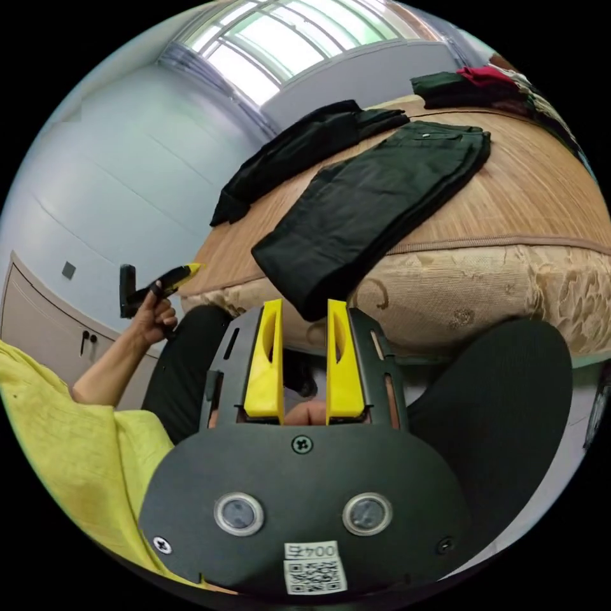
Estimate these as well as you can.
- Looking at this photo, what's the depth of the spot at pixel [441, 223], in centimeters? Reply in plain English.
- The z-distance from the camera to the spot at pixel [441, 223] is 16.9 centimeters.
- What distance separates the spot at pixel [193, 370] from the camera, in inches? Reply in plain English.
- The estimated depth of the spot at pixel [193, 370] from the camera is 12.2 inches.
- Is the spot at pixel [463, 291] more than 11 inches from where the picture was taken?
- no
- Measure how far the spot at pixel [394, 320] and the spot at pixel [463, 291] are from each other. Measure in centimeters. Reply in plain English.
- Measured in 3D, the distance from the spot at pixel [394, 320] to the spot at pixel [463, 291] is 9.0 centimeters.
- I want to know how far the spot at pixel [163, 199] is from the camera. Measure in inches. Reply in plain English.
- In this image, the depth of the spot at pixel [163, 199] is roughly 37.0 inches.
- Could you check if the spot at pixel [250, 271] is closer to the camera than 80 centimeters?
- yes
